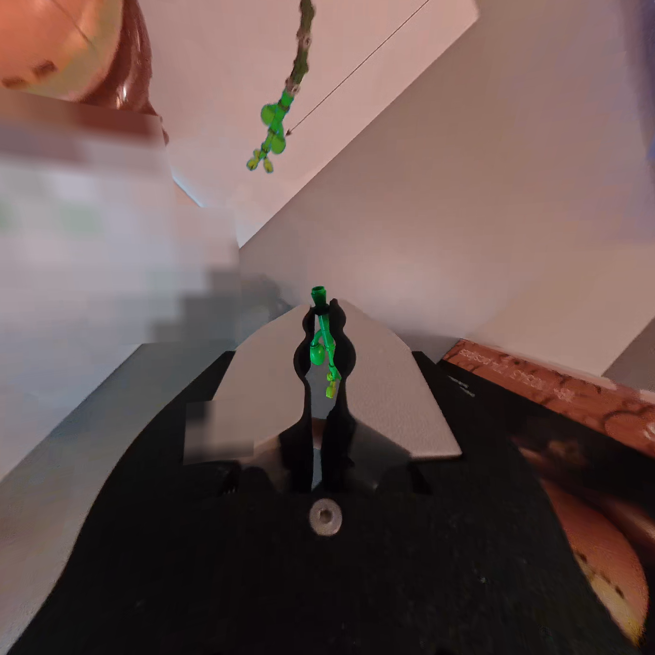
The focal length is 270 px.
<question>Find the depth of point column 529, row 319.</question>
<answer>Approximately 25cm</answer>
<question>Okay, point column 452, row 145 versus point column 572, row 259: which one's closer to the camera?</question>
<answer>Point column 452, row 145</answer>
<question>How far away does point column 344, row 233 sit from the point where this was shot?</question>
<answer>Approximately 17cm</answer>
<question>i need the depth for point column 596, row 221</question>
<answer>Approximately 25cm</answer>
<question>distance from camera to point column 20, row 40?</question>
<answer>Approximately 6cm</answer>
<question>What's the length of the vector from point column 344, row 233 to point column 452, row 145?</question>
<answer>Approximately 9cm</answer>
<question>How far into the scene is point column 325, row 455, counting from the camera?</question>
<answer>Approximately 20cm</answer>
